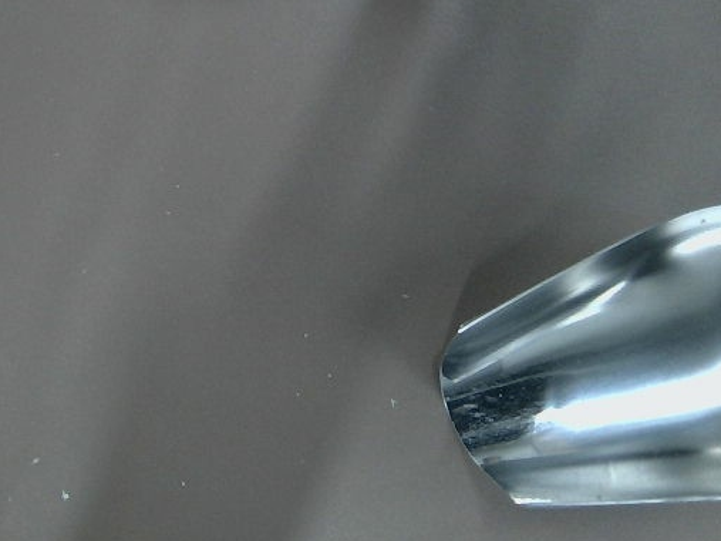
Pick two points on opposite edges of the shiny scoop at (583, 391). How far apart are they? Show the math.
True size ≈ 8.9 cm
Opposite edges: (583, 261), (583, 504)
Size in pixels = 504 - 261 = 243 px
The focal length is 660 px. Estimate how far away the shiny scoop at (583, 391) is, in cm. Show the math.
Distance from the camera = focal length × true size / size in pixels = 660 × 8.9 / 243 = 24.2 cm
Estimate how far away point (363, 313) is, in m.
0.268
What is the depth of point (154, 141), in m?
0.282
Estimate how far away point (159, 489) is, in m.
0.275
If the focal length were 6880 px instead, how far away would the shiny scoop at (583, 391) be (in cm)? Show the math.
Distance from the camera = focal length × true size / size in pixels = 6880 × 8.9 / 243 = 252.0 cm
